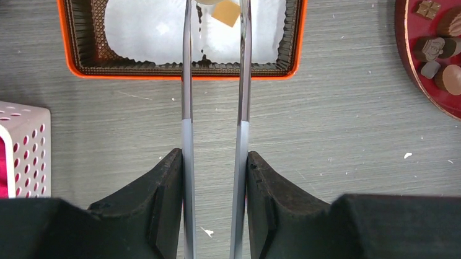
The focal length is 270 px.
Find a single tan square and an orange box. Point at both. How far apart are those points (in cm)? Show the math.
Single tan square: at (226, 12), depth ≈ 25.3 cm
Orange box: at (153, 70), depth ≈ 24.0 cm
Gap in the image plane ≈ 8.7 cm
Depth gap = 25.3 − 24.0 = 1.3 cm
Total distance = √(gap in the image plane² + depth gap²) = √(8.7² + 1.3²) = 8.8 cm
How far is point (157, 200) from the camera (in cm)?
8.4
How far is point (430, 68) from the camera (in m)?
0.297
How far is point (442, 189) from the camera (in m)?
0.369
